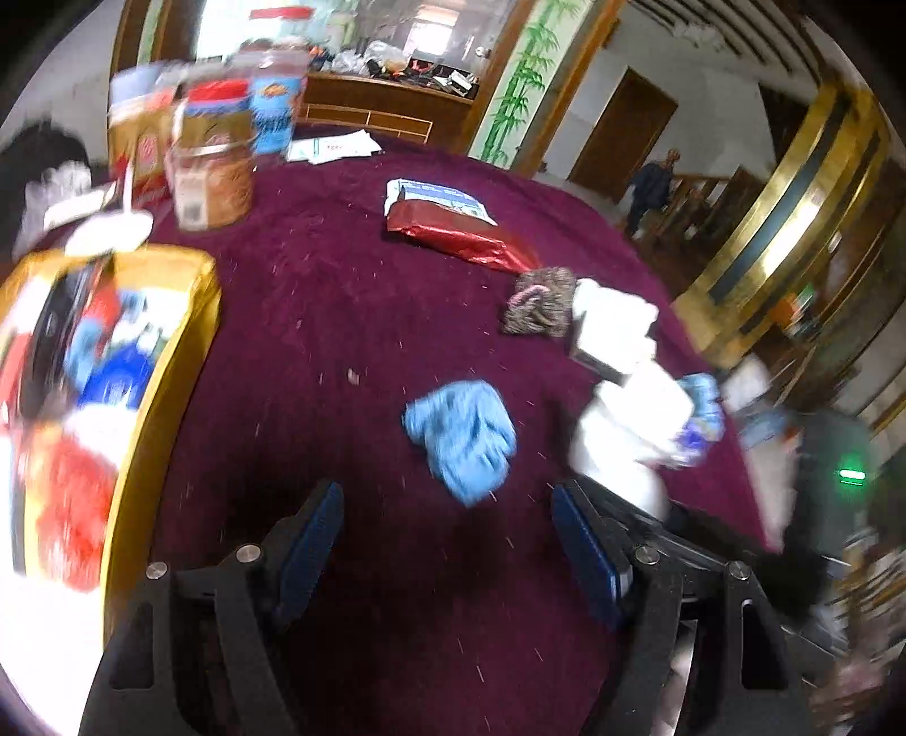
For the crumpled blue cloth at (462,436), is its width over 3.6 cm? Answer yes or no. Yes.
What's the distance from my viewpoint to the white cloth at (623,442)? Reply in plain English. 20 cm.
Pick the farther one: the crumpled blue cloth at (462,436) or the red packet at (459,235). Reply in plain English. The red packet lies farther out.
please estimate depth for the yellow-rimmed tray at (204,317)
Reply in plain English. That's 16 cm.
